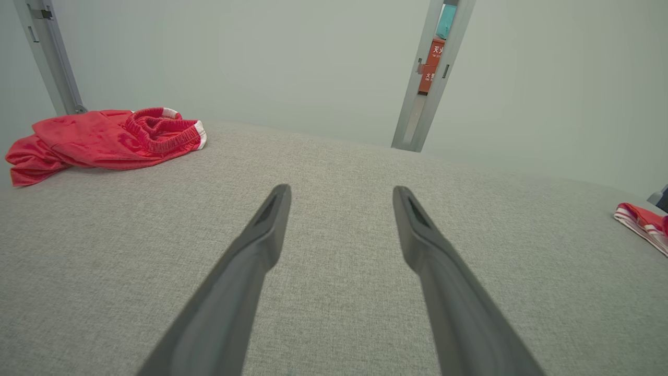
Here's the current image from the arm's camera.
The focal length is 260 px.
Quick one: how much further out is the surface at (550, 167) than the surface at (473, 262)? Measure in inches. 21.7 in
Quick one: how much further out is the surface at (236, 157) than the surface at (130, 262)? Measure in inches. 5.9 in
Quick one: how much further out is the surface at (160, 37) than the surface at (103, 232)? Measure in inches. 16.4 in
